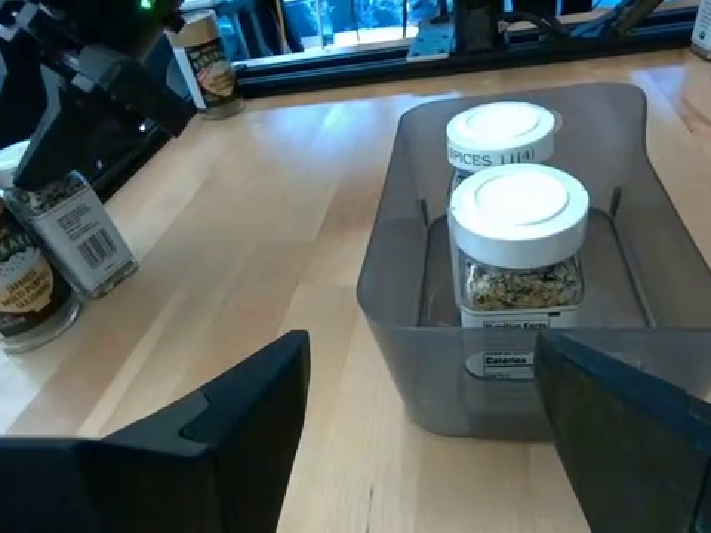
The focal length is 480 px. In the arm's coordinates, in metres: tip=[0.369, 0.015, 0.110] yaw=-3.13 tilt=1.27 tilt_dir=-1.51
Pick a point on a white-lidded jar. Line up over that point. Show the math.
White-lidded jar: pixel (517, 212)
Spot straight below the gripper: below the picture
Error right in the picture ≈ 0.039 m
Error up in the picture ≈ 0.059 m
Picture right, in the arm's axes = (cos(yaw), sin(yaw)) = (cos(-3.13), sin(-3.13)) = (-1.000, -0.012)
Picture up, in the arm's axes = (-sin(yaw), cos(yaw)) = (0.012, -1.000)
Move = error right × picture right + error up × picture up = 0.039 × (-1.000, -0.012) + 0.059 × (0.012, -1.000) = (-0.038, -0.059) m
New position = tip + move = (0.369, 0.015) + (-0.038, -0.059) = (0.331, -0.044) m
Distance to move = √((-0.038)² + (-0.059)²) = 0.070 m
Lined up before moving (within 0.02 m)? 0.070 ≥ 0.02, so no
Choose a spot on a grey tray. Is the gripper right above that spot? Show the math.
Grey tray: pixel (668, 301)
Spot straight below the gripper: below the picture
Error right in the picture ≈ 0.125 m
Error up in the picture ≈ 0.104 m
Picture right, in the arm's axes = (cos(yaw), sin(yaw)) = (cos(-3.13), sin(-3.13)) = (-1.000, -0.012)
Picture up, in the arm's axes = (-sin(yaw), cos(yaw)) = (0.012, -1.000)
Move = error right × picture right + error up × picture up = 0.125 × (-1.000, -0.012) + 0.104 × (0.012, -1.000) = (-0.124, -0.105) m
New position = tip + move = (0.369, 0.015) + (-0.124, -0.105) = (0.245, -0.090) m
Distance to move = √((-0.124)² + (-0.105)²) = 0.162 m
Lined up (within 0.02 m)? 0.162 ≥ 0.02, so no
